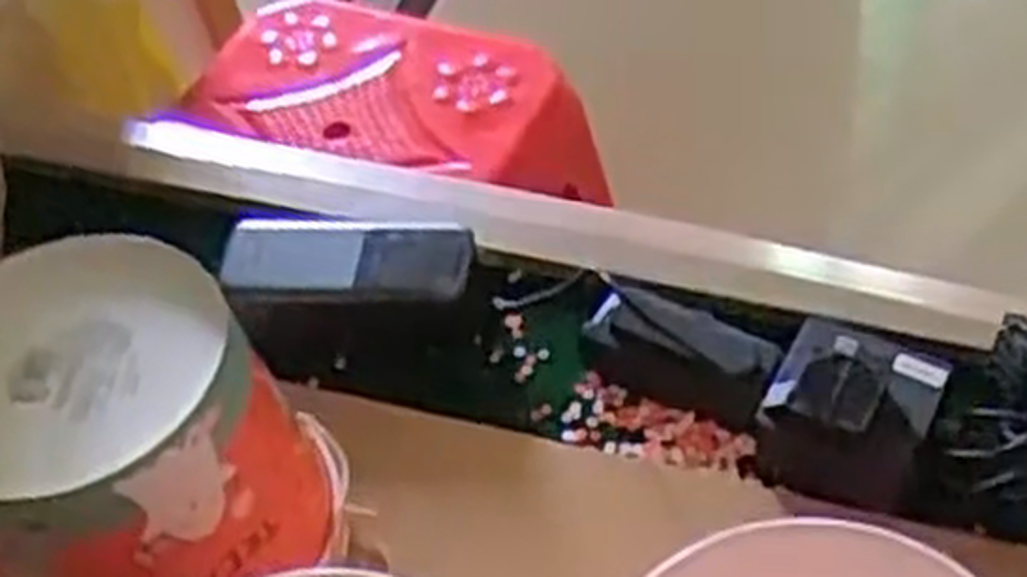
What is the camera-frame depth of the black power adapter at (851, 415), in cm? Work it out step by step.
Edge pixels: (871, 333), (813, 498)
Real size across the view: about 8.4 cm
Apparent size = sqrt((871 - 813)^2 + (498 - 333)^2) = 175 px
Focal length: about 1440 px
Distance from the camera = focal length * real size / apparent size = 1440 * 8.4 / 175 = 69.1 cm
